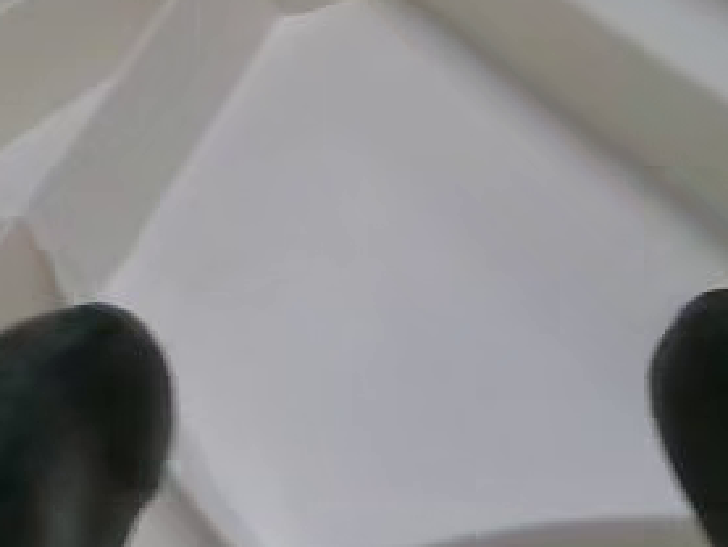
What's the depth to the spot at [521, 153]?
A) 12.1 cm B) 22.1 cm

B) 22.1 cm

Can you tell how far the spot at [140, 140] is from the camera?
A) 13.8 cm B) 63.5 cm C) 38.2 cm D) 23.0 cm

D) 23.0 cm

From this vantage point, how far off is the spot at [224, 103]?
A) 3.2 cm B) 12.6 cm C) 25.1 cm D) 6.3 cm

C) 25.1 cm

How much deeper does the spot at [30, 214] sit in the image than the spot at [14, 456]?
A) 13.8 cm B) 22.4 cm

A) 13.8 cm

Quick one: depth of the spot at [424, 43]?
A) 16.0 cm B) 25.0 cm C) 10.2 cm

B) 25.0 cm

